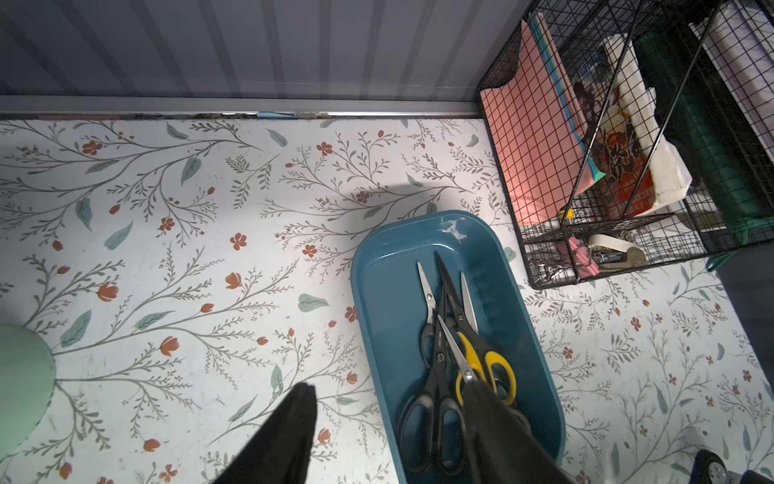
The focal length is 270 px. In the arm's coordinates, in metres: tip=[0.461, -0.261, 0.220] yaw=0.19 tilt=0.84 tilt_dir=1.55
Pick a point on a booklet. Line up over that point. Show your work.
Booklet: pixel (623, 176)
Where the gripper would land: (343, 363)
Offset right in the picture ≈ 0.318 m
Offset up in the picture ≈ 0.194 m
Picture right, in the arm's axes = (cos(yaw), sin(yaw)) = (cos(0.19), sin(0.19)) = (0.982, 0.189)
Picture up, in the arm's axes = (-sin(yaw), cos(yaw)) = (-0.189, 0.982)
Move = offset right × picture right + offset up × picture up = 0.318 × (0.982, 0.189) + 0.194 × (-0.189, 0.982) = (0.276, 0.251) m
Target = tip + move = (0.461, -0.261) + (0.276, 0.251) = (0.737, -0.010) m
Length of the move = √(0.276² + 0.251²) = 0.373 m
Lined up before moving (within 0.02 m)? 0.373 ≥ 0.02, so no
